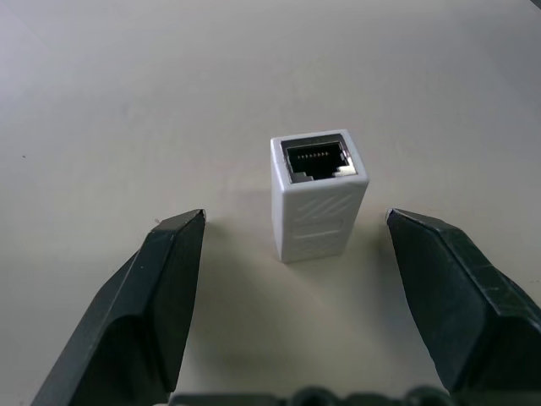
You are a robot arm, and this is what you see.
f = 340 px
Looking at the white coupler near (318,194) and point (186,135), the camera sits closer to the white coupler near (318,194).
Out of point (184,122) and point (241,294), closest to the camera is point (241,294).
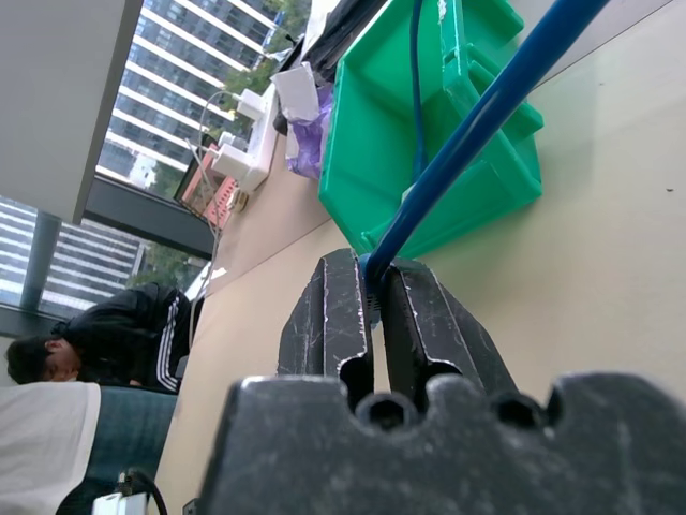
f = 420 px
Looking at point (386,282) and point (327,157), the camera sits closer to point (386,282).
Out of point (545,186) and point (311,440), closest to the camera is point (311,440).
